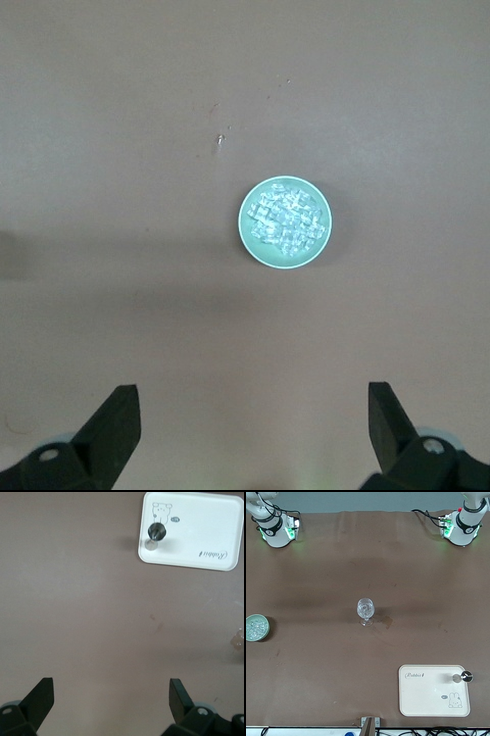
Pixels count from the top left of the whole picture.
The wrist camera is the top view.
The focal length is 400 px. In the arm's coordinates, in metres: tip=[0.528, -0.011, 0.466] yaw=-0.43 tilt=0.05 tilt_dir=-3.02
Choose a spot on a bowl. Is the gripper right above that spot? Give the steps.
Bowl: at (286, 221)
Where the gripper would land: (281, 244)
Offset right in the image ~ 0.008 m
Offset up in the image ~ 0.035 m
Image right, in the arm's axes = (cos(yaw), sin(yaw)) = (cos(-0.43), sin(-0.43)) = (0.909, -0.417)
Image up, in the arm's axes = (-sin(yaw), cos(yaw)) = (0.417, 0.909)
Move = offset right * image right + offset up * image up = 0.008 * (0.909, -0.417) + 0.035 * (0.417, 0.909) = (0.022, 0.028) m
Goal = tip + move = (0.528, -0.011) + (0.022, 0.028) = (0.550, 0.017) m
Length of the move = sqrt(0.022**2 + 0.028**2) = 0.036 m
Lined up (within 0.02 m)? 0.036 >= 0.02, so no
